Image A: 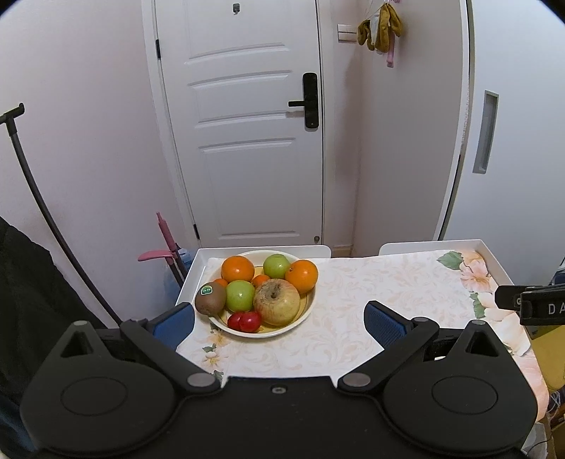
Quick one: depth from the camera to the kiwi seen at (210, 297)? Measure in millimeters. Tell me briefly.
Somewhere near 382 millimeters.
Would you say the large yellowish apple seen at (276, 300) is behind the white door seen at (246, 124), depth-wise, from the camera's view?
No
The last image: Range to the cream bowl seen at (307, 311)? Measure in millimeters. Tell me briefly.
About 398 millimeters from the camera.
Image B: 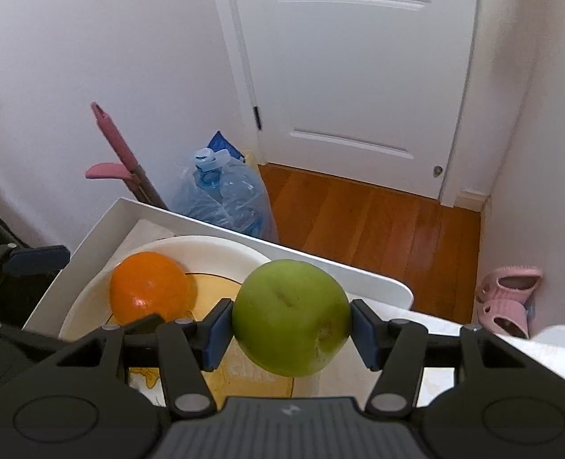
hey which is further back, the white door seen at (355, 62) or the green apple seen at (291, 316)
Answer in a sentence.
The white door lies farther out.
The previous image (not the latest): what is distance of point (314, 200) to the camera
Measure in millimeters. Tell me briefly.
Estimated at 1435 millimeters.
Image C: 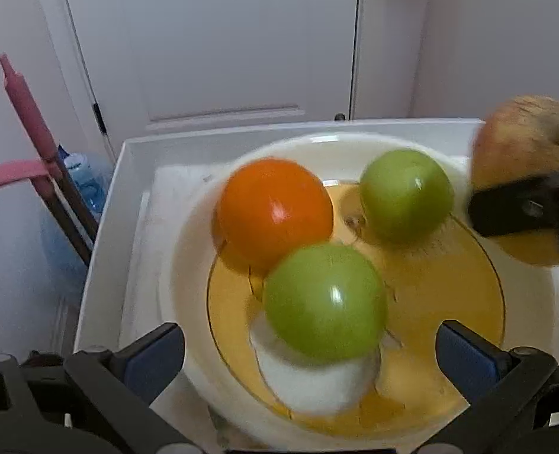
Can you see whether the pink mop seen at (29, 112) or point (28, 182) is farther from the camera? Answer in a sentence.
Point (28, 182) lies farther out.
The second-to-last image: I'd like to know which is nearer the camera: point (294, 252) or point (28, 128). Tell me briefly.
Looks like point (294, 252).
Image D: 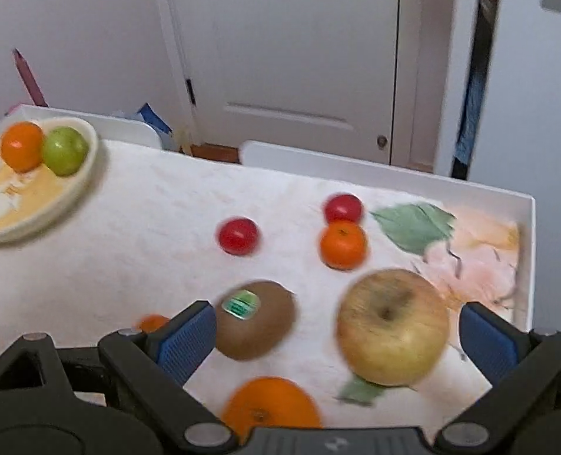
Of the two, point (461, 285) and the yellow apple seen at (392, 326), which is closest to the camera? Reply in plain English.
The yellow apple seen at (392, 326), by the look of it.
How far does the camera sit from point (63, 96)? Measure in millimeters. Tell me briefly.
1120 millimeters or so.
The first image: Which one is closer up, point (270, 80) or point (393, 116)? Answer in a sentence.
It's point (393, 116).
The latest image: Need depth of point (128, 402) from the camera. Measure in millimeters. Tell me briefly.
About 76 millimeters from the camera.
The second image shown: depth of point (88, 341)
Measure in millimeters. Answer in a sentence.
It's roughly 78 millimeters from the lens.
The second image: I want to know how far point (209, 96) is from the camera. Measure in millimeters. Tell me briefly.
Somewhere near 1083 millimeters.
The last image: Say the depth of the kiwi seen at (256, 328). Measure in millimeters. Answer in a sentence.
Its depth is about 280 millimeters.
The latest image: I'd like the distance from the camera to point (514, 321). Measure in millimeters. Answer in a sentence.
I'd say 283 millimeters.
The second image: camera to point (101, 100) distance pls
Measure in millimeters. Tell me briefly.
Maybe 695 millimeters.
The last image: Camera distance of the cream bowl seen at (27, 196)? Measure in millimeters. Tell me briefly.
Maybe 446 millimeters.
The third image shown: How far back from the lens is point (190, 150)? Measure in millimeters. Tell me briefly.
285 millimeters, roughly.
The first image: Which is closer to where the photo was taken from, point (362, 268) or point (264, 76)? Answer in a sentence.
Pretty sure it's point (362, 268).
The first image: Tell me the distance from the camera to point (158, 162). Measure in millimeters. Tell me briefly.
1198 millimeters.
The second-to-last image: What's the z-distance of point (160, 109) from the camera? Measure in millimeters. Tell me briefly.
1249 millimeters or so.
